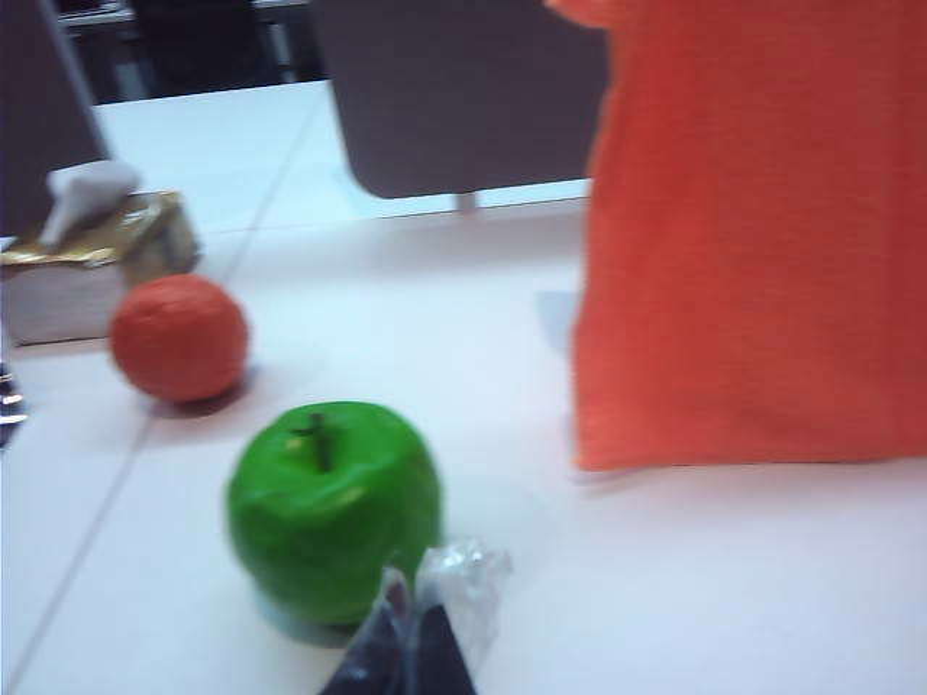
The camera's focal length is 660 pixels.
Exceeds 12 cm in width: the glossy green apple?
No
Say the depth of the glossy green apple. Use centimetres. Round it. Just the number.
22
